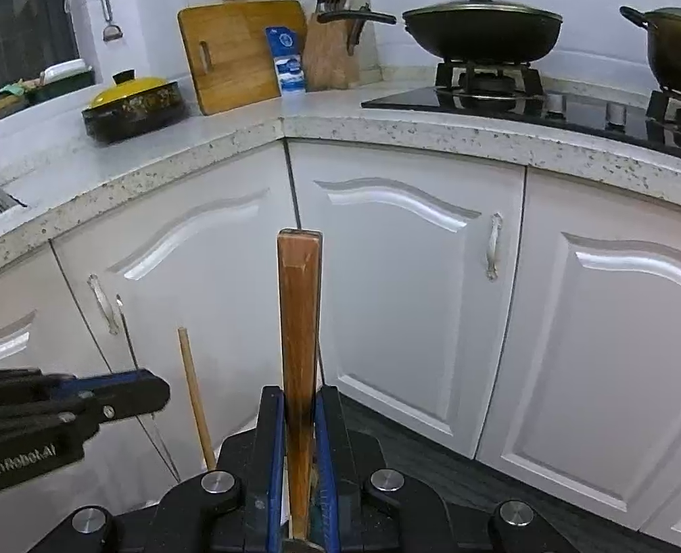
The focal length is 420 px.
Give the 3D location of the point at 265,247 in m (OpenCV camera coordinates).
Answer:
(-0.147, -0.058, 0.813)

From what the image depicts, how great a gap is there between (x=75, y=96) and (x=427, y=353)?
1068 millimetres

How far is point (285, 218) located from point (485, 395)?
0.529 m

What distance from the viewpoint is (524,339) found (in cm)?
64.2

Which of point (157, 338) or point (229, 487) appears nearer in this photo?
point (229, 487)

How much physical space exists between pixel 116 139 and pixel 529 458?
45.12 inches

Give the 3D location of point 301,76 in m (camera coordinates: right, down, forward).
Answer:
(-0.092, -0.533, 1.015)

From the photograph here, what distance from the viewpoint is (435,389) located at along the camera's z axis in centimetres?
84.3

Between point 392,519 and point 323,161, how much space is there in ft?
2.341

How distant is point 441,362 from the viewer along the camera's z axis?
2.604 feet

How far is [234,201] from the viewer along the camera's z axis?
0.719 metres

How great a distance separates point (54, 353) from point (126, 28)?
0.914 m

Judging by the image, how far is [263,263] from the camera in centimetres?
82.2

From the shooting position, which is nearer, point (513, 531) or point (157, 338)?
point (513, 531)

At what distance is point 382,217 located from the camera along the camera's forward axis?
0.720 metres

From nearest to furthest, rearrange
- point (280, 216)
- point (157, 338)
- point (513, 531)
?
point (513, 531), point (157, 338), point (280, 216)

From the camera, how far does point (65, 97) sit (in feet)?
2.754

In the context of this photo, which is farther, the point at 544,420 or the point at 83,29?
the point at 83,29

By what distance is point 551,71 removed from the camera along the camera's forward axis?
86.7 cm

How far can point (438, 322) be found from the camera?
749mm

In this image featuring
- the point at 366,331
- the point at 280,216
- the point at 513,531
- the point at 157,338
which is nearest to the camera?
the point at 513,531

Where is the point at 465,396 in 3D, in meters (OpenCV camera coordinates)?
(0.257, 0.237, 0.793)

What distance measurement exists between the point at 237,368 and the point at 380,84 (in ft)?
2.736
